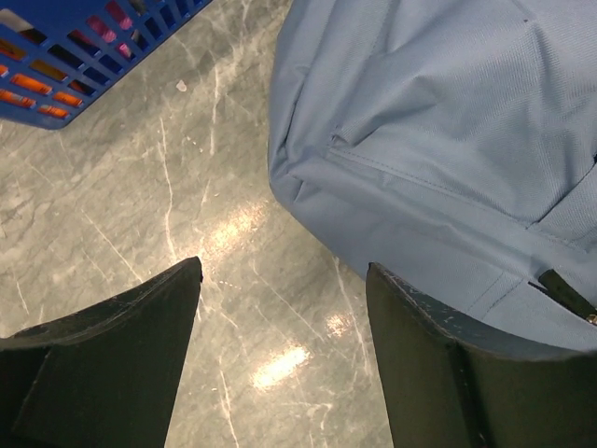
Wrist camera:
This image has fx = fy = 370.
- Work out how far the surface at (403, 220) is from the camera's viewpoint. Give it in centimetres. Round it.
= 24
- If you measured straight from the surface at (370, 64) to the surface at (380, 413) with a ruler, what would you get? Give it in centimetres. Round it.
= 29
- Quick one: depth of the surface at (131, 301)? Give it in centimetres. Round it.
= 10
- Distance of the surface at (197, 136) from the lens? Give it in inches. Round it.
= 13
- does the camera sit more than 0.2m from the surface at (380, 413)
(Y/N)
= Y
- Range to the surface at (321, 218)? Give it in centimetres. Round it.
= 26
